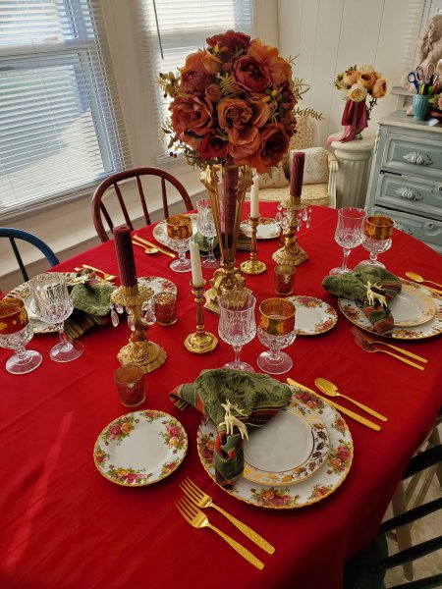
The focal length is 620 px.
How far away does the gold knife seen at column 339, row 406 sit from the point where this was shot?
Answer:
119.7 centimetres
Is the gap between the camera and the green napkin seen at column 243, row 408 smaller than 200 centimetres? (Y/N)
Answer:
Y
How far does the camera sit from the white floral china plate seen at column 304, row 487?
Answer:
104.1 centimetres
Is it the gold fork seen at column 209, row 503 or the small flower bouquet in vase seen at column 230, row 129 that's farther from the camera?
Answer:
the small flower bouquet in vase
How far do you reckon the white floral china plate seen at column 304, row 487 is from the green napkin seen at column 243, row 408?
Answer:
17.6 centimetres
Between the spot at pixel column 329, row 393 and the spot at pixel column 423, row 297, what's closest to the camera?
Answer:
the spot at pixel column 329, row 393
